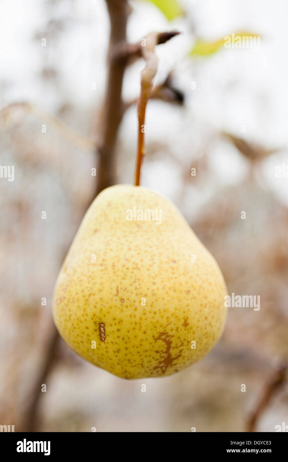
1. Find which of the pear @ (x=139, y=287) and the green leaf @ (x=215, y=45) lies farther from the camera.
The green leaf.
2. The spot at pixel (x=74, y=280) is how far from the camera?
0.206 m.
3. From the camera, how far is the spot at pixel (x=160, y=0)?
0.263 m.
4. Next, the distance between the green leaf @ (x=215, y=45) and the pear @ (x=139, y=287).
0.152 m.
